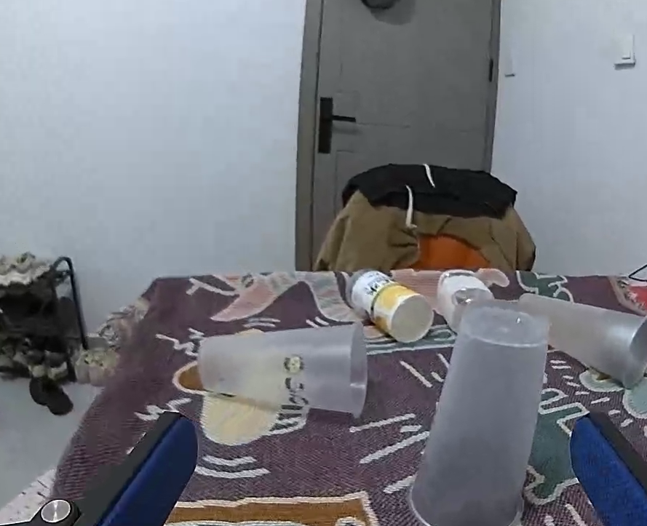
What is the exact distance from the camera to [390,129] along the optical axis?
1.845 meters

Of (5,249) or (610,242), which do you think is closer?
(610,242)

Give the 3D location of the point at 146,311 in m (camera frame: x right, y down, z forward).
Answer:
(-0.237, 0.061, 0.563)

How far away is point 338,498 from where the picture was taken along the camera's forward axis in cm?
29.0

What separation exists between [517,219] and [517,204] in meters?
0.602

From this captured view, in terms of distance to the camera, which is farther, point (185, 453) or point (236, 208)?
point (236, 208)

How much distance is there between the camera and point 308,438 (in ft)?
1.179

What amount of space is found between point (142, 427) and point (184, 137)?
5.134ft

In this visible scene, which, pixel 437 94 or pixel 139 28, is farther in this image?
pixel 437 94

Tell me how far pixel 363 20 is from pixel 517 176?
3.040ft

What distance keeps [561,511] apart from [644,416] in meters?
0.177

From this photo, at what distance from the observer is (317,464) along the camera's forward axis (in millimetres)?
327

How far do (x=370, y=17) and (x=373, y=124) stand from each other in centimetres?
47.7

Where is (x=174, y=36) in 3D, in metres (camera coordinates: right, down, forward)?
(-0.627, -0.911, 1.584)

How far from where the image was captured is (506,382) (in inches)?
8.78

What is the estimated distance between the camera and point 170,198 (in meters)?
1.774

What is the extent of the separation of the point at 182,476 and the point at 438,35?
2.022 m

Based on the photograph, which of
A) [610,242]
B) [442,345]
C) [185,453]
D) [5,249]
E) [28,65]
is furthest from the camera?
[5,249]

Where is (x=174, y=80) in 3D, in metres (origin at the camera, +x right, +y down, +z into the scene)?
(-0.618, -0.733, 1.639)

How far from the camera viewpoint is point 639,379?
0.411 metres

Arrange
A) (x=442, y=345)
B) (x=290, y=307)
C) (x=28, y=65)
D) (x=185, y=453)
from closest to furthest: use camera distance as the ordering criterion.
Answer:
(x=185, y=453), (x=442, y=345), (x=290, y=307), (x=28, y=65)

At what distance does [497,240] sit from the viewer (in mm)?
1188

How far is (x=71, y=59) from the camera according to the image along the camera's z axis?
60.00 inches
